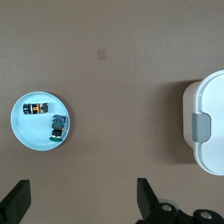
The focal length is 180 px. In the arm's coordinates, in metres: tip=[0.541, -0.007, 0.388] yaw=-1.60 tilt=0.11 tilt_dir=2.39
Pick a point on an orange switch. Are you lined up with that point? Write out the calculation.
Orange switch: at (35, 107)
Spot straight below the gripper: (102, 112)
Offset right in the image ≈ -0.194 m
Offset up in the image ≈ 0.020 m
Image right, in the arm's axes = (cos(yaw), sin(yaw)) = (cos(-1.60), sin(-1.60)) = (-0.029, -1.000)
Image up, in the arm's axes = (-sin(yaw), cos(yaw)) = (1.000, -0.029)
Move = offset right · image right + offset up · image up = -0.194 · (-0.029, -1.000) + 0.020 · (1.000, -0.029) = (0.026, 0.193) m
New position = tip + move = (0.541, -0.007) + (0.026, 0.193) = (0.567, 0.186) m
Distance to move = √(0.026² + 0.193²) = 0.195 m
Lined up (within 0.02 m)? 0.195 ≥ 0.02, so no
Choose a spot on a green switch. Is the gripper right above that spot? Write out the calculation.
Green switch: at (57, 127)
Spot straight below the gripper: (102, 112)
Offset right in the image ≈ -0.133 m
Offset up in the image ≈ -0.039 m
Image right, in the arm's axes = (cos(yaw), sin(yaw)) = (cos(-1.60), sin(-1.60)) = (-0.029, -1.000)
Image up, in the arm's axes = (-sin(yaw), cos(yaw)) = (1.000, -0.029)
Move = offset right · image right + offset up · image up = -0.133 · (-0.029, -1.000) + (-0.039) · (1.000, -0.029) = (-0.035, 0.134) m
New position = tip + move = (0.541, -0.007) + (-0.035, 0.134) = (0.506, 0.127) m
Distance to move = √((-0.035)² + 0.134²) = 0.138 m
Lined up (within 0.02 m)? 0.138 ≥ 0.02, so no
